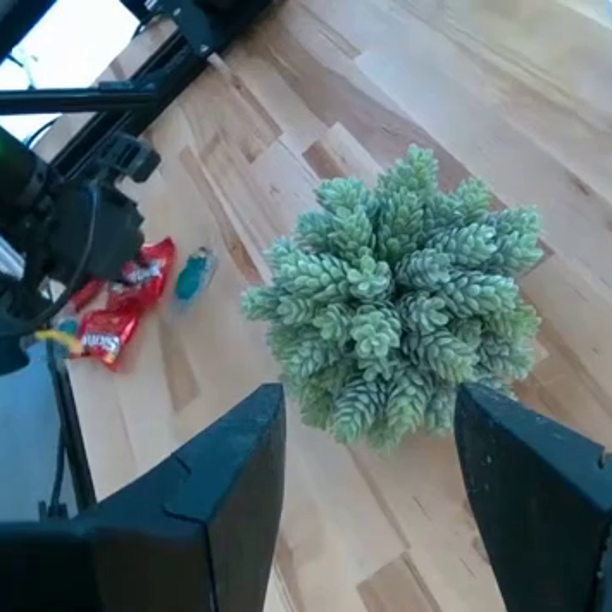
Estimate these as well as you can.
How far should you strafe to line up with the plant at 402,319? Right 24 millimetres.
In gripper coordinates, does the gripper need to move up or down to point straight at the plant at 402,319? Down.
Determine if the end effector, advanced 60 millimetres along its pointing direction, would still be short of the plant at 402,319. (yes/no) Yes.
